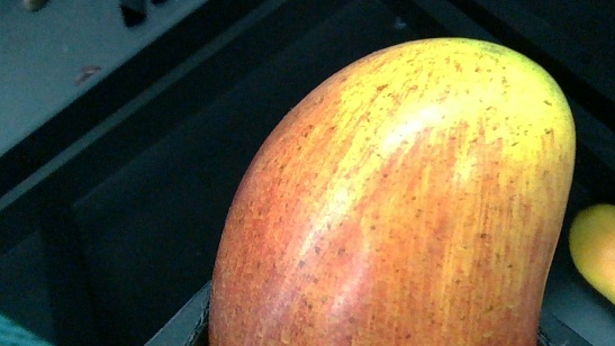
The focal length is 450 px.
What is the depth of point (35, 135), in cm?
71.8
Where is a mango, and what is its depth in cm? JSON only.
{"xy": [391, 249], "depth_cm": 6.1}
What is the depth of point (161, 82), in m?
0.657
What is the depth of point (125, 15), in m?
0.884
